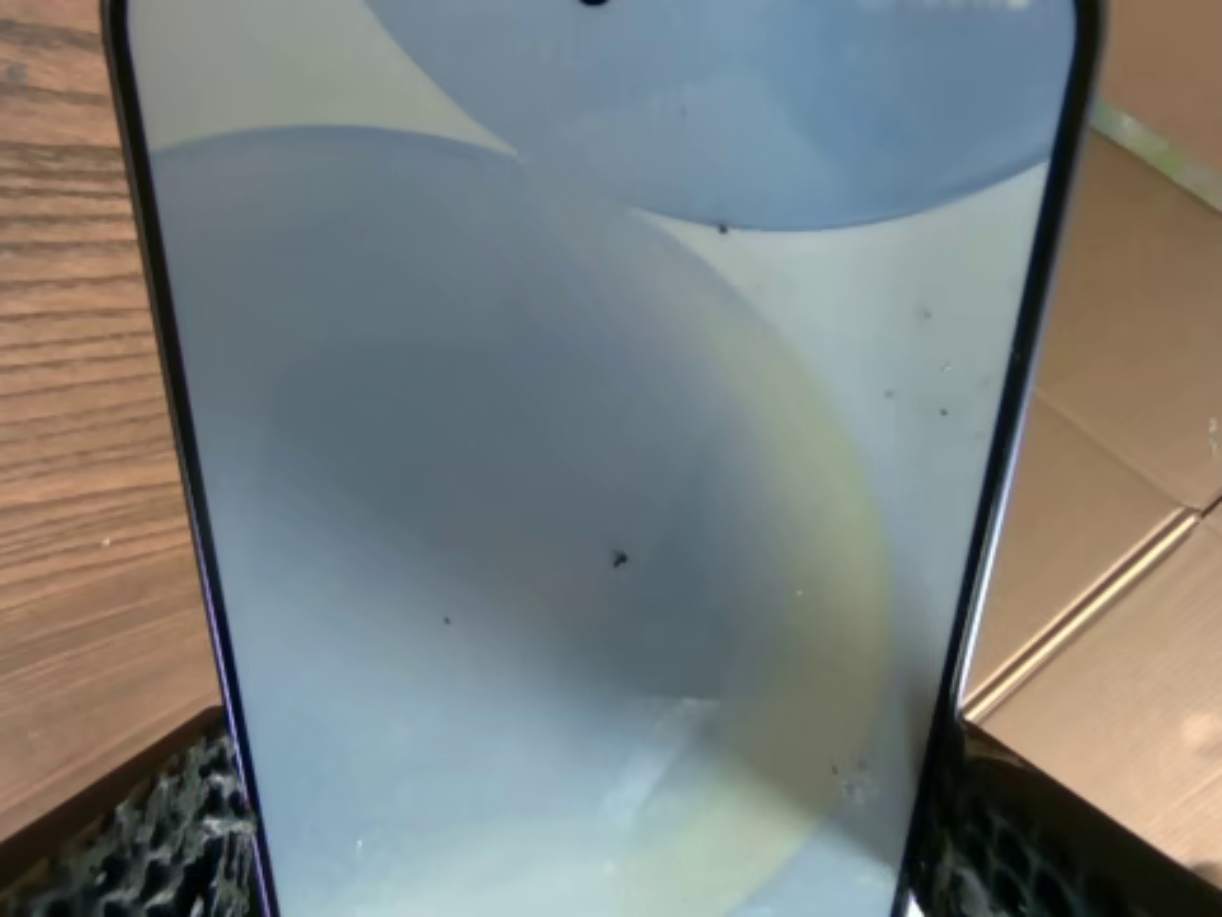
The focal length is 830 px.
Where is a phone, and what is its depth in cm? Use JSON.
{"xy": [602, 255], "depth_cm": 6.7}
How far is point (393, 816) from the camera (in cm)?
8.6
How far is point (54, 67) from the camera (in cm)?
14.3
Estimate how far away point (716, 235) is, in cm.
6.6
